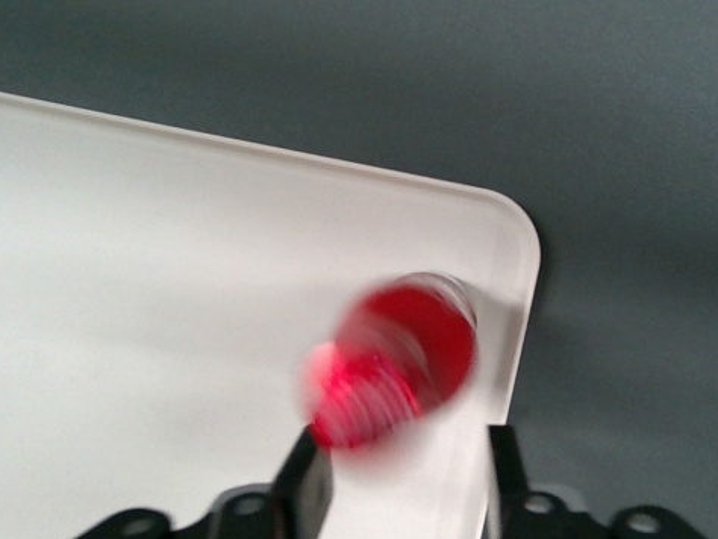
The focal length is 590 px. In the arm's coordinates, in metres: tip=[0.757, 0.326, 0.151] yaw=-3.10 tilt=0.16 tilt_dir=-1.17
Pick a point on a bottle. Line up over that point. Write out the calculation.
Bottle: at (394, 367)
Where the gripper would land: (438, 362)
Offset right in the picture ≈ 0.002 m
Offset up in the picture ≈ 0.026 m
Picture right, in the arm's axes = (cos(yaw), sin(yaw)) = (cos(-3.10), sin(-3.10)) = (-0.999, -0.042)
Picture up, in the arm's axes = (-sin(yaw), cos(yaw)) = (0.042, -0.999)
Move = offset right · picture right + offset up · picture up = 0.002 · (-0.999, -0.042) + 0.026 · (0.042, -0.999) = (-0.001, -0.026) m
Goal = tip + move = (0.757, 0.326) + (-0.001, -0.026) = (0.756, 0.300) m
Length of the move = √((-0.001)² + (-0.026)²) = 0.026 m
Lined up already (within 0.02 m)? 0.026 ≥ 0.02, so no
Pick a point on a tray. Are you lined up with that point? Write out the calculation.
Tray: at (143, 314)
Where the gripper would land: (438, 362)
Offset right in the picture ≈ -0.161 m
Offset up in the picture ≈ 0.029 m
Picture right, in the arm's axes = (cos(yaw), sin(yaw)) = (cos(-3.10), sin(-3.10)) = (-0.999, -0.042)
Picture up, in the arm's axes = (-sin(yaw), cos(yaw)) = (0.042, -0.999)
Move = offset right · picture right + offset up · picture up = -0.161 · (-0.999, -0.042) + 0.029 · (0.042, -0.999) = (0.162, -0.022) m
Goal = tip + move = (0.757, 0.326) + (0.162, -0.022) = (0.919, 0.304) m
Length of the move = √(0.162² + (-0.022)²) = 0.163 m
Lined up (within 0.02 m)? 0.163 ≥ 0.02, so no
